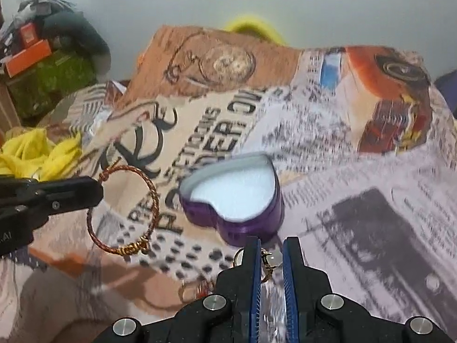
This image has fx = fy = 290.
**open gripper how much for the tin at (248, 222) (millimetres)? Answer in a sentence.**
A gripper closing on the tin at (248, 222) needs an opening of about 96 millimetres.

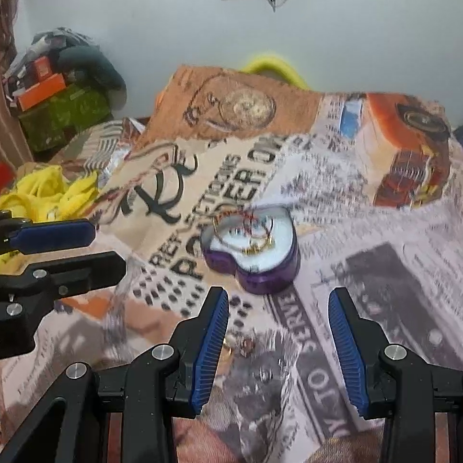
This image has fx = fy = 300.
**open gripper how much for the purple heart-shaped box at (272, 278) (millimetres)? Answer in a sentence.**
A gripper closing on the purple heart-shaped box at (272, 278) needs an opening of about 97 millimetres.

